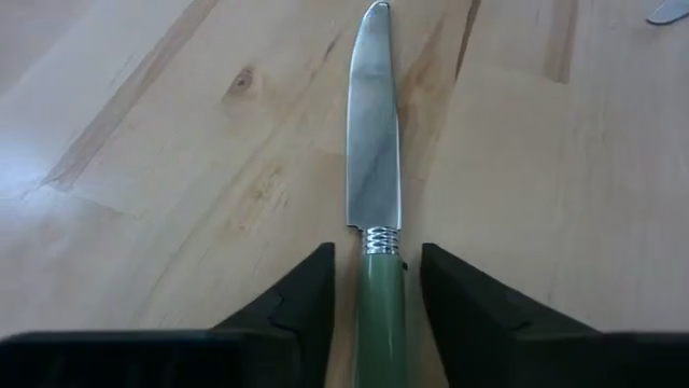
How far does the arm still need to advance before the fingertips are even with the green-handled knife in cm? 1.0 centimetres
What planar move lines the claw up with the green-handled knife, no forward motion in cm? 0.1 centimetres left, then 1.5 centimetres up
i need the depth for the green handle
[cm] 9.3 centimetres
